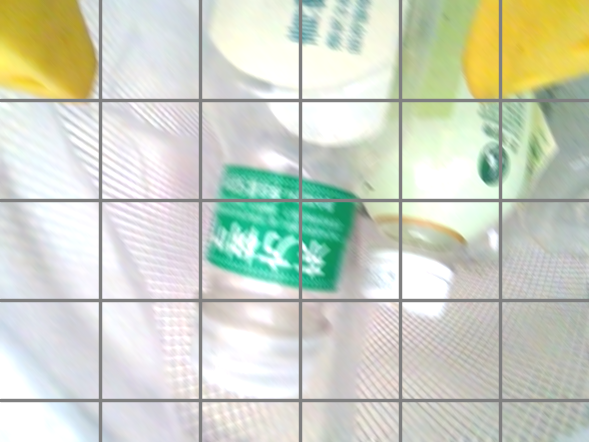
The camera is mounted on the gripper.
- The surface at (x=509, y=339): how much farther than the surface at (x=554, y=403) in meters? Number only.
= 0.031
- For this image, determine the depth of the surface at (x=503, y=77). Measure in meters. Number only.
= 0.081
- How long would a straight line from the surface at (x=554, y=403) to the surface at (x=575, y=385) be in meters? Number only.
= 0.011
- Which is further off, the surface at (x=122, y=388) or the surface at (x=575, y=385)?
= surface at (x=575, y=385)
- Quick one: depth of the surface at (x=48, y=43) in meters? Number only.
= 0.076
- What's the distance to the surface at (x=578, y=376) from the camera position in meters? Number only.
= 0.141
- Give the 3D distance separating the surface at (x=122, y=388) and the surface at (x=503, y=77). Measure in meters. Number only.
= 0.105
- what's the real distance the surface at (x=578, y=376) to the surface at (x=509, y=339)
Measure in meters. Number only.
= 0.029
